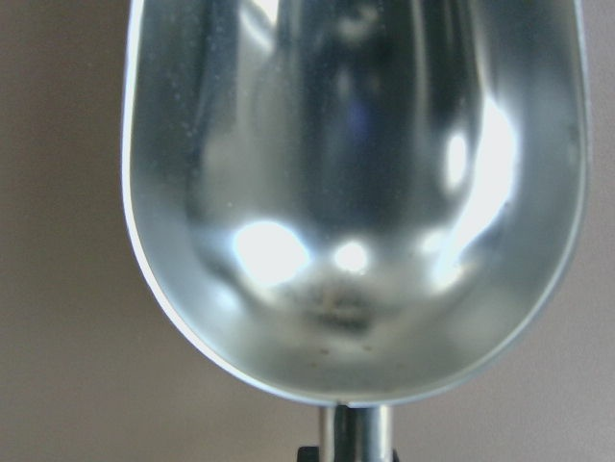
relative depth the spot at <164, 331> wrt the spot at <189, 64> - 0.048 metres
the spot at <23, 46> depth from viewpoint - 0.139 metres
camera-to-spot at <211, 323> distance - 0.121 metres
